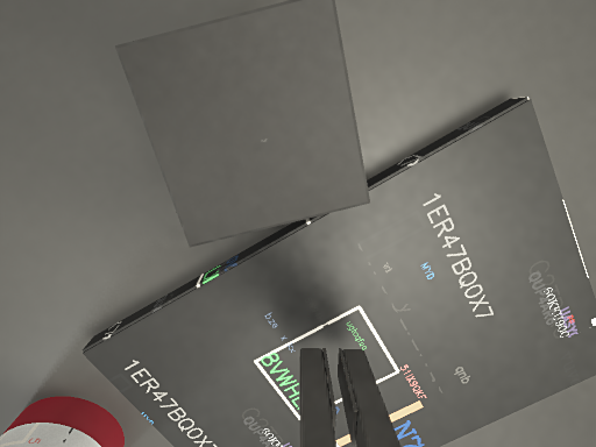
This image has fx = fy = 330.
For the point at (551, 376) versus the block at pixel (250, 118), closer to the camera is the block at pixel (250, 118).
For the point at (5, 323) versus the point at (357, 77), closer to the camera is the point at (357, 77).
The distance from the camera to the point at (8, 219) comes out to 5.4 in.
Along the camera's viewing axis, the book at pixel (388, 283) is 5.6 in out.
From the lens, the point at (380, 246) is about 5.4 in away.
The distance between the lens and the point at (139, 374) is 5.9 in.
As the crow flies, the block at pixel (250, 118) to the book at pixel (388, 283) is 3.7 in.
The distance from the camera to the point at (403, 319) is 5.8 in.
